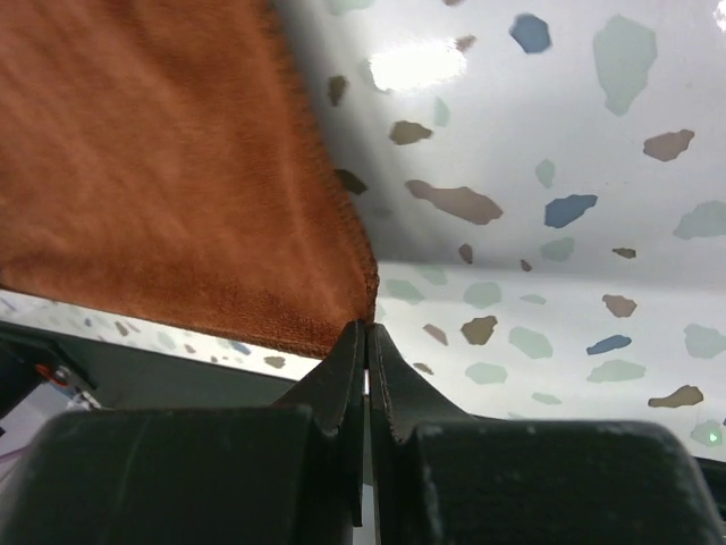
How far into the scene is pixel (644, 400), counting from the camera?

7 in

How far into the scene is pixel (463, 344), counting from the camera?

7 in

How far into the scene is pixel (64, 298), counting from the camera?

11 in

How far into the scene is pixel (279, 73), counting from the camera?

5 in

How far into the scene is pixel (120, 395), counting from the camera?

18 in

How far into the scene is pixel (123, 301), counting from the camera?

10 in

